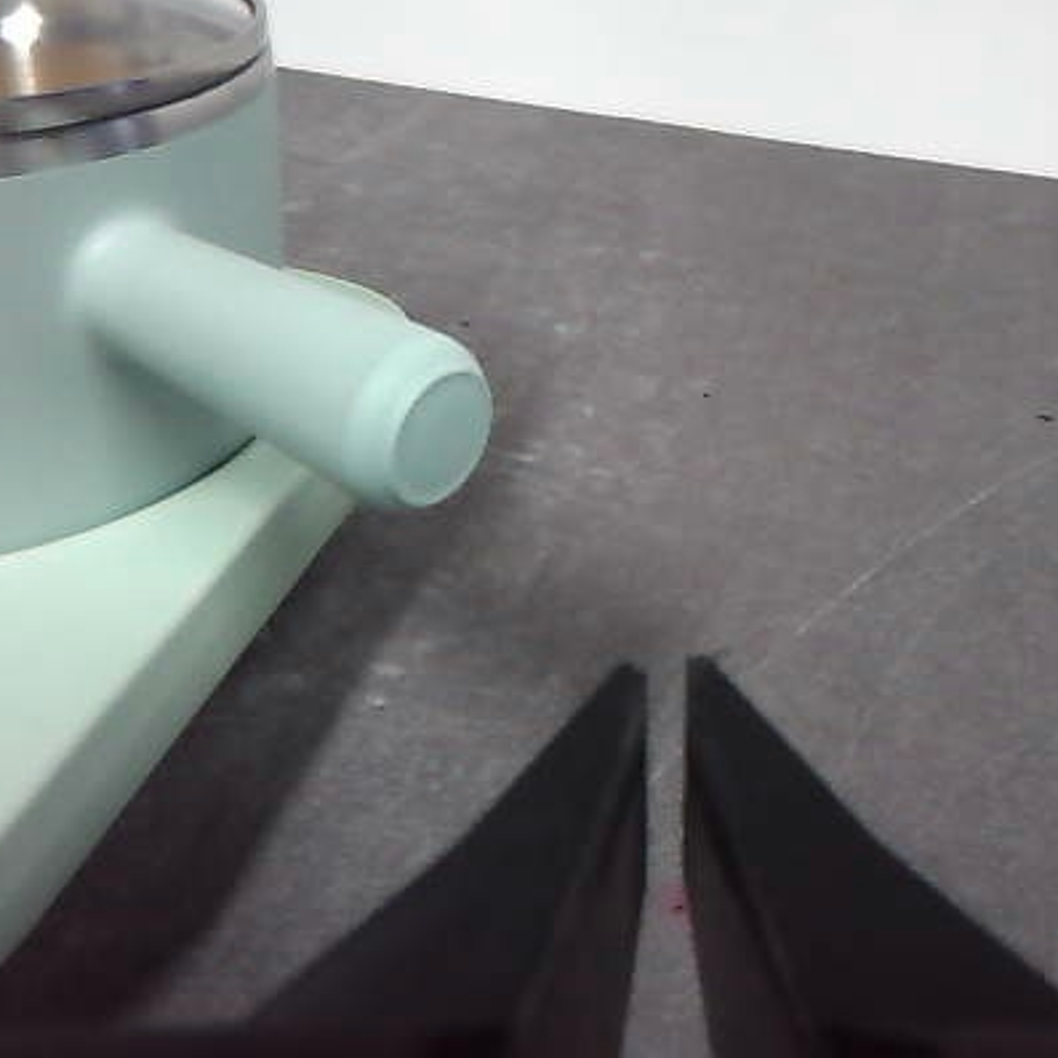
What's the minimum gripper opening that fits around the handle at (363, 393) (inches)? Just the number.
1.1
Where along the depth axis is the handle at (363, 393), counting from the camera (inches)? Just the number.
7.6
